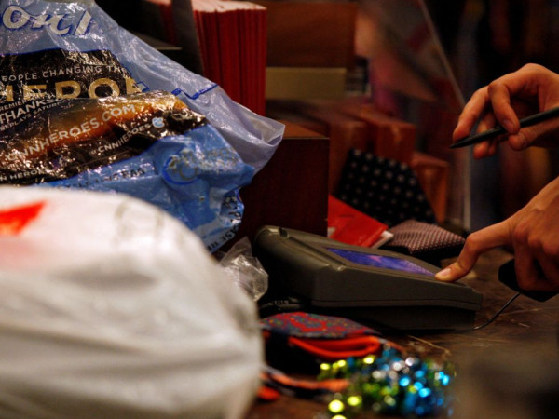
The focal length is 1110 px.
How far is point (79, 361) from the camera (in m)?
0.616
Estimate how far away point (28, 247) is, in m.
0.635
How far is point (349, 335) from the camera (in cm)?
78.0
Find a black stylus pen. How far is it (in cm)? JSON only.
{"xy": [526, 120], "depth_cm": 94.3}
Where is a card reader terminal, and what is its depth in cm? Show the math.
Position in the image: (359, 284)
Edges: (254, 254), (474, 312)
Span in the image = sqrt((474 - 254)^2 + (312 - 254)^2) = 228 px
Physical span ≈ 17.7 cm
Depth = focal length * physical span / span in the image = 1110 * 17.7 / 228 = 86.2 cm
